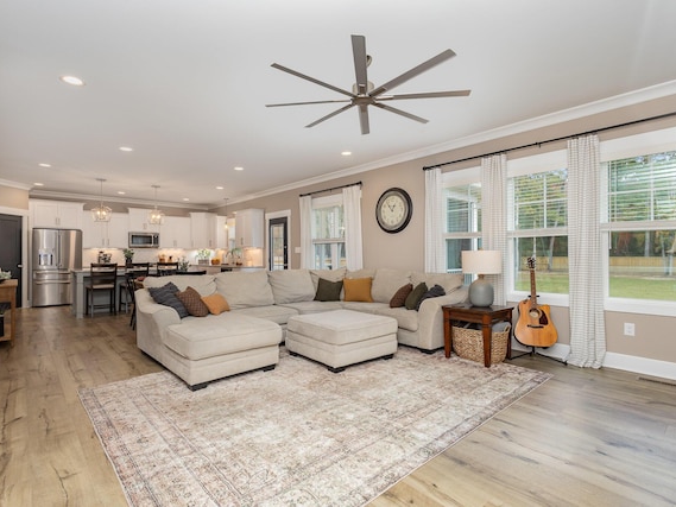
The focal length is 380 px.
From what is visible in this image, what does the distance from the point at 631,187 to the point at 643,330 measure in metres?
1.39

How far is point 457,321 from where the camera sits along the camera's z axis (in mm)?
4378

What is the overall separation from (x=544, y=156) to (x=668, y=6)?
2.03 metres

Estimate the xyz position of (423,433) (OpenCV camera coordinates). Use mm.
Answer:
(544, 1157, 2435)

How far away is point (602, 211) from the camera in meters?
3.94

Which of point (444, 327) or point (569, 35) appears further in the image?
point (444, 327)

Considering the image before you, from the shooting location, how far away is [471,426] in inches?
100

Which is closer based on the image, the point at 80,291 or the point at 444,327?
the point at 444,327

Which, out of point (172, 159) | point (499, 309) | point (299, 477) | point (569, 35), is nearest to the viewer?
point (299, 477)

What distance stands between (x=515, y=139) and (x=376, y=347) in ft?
9.66

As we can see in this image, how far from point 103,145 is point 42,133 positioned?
67cm

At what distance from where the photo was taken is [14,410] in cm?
267

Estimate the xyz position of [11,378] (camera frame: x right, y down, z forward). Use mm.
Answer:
(-3028, 1155, 3348)

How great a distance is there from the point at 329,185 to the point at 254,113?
3.22 metres

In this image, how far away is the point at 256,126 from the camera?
434cm

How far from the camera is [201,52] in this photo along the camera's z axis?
2.70 m

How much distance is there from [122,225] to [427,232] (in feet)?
25.3

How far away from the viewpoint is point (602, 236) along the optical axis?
155 inches

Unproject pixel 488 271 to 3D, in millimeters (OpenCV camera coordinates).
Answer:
(1633, 193, 4162)

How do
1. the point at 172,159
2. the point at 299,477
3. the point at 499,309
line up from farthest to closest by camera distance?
1. the point at 172,159
2. the point at 499,309
3. the point at 299,477

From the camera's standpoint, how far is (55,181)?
281 inches

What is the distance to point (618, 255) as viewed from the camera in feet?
12.8

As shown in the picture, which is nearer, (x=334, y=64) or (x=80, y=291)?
(x=334, y=64)
